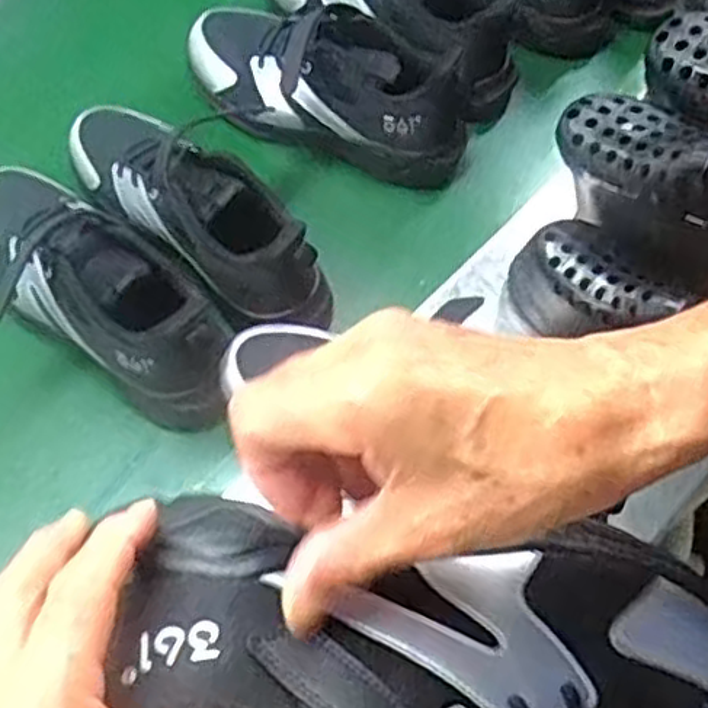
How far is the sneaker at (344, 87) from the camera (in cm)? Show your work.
Edges: (188, 33), (468, 134)
Actual size parallel to the image plane ~ 25.6 cm
Size in the image = sqrt((468 - 188)**2 + (134 - 33)**2) = 298 px
Focal length ~ 880 px
Distance from the camera = focal length * actual size / size in the image = 880 * 25.6 / 298 = 75.6 cm
